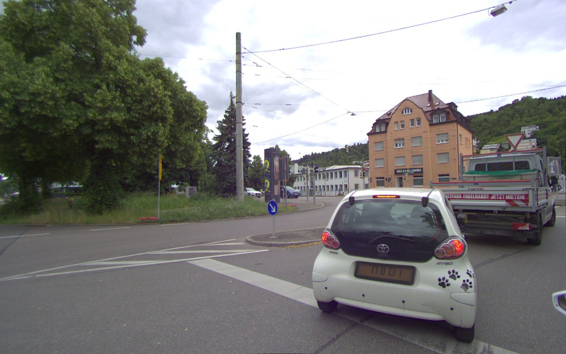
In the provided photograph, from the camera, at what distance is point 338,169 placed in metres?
75.1

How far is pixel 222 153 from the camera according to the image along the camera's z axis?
30.9m

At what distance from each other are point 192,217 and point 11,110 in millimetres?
9937

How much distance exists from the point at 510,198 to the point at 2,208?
1125 inches

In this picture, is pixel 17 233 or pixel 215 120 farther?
pixel 215 120

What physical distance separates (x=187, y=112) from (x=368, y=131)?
45.3 meters

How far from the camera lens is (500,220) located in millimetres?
6798

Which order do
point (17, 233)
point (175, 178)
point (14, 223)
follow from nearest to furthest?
point (17, 233) → point (14, 223) → point (175, 178)

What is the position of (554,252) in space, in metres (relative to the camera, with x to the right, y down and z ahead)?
(5.58, 1.47, 6.02)

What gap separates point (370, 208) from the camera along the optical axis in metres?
3.23

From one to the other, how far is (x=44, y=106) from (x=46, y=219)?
19.2ft

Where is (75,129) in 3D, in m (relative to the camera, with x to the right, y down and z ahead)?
(-10.59, -2.38, 14.66)

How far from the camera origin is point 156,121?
15.5 m

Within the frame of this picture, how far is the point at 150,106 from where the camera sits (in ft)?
49.4

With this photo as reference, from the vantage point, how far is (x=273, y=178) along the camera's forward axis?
2654cm

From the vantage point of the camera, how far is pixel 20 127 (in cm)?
1505

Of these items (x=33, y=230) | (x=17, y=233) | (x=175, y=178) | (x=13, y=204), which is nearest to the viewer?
(x=17, y=233)

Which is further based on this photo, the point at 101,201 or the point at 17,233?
the point at 101,201

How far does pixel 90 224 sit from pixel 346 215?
14.2 m

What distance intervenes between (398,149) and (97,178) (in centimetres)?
4876

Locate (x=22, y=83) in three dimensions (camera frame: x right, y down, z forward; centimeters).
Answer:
(-1150, -403, 1272)

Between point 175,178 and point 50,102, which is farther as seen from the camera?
point 175,178

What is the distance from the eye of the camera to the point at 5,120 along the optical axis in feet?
40.7
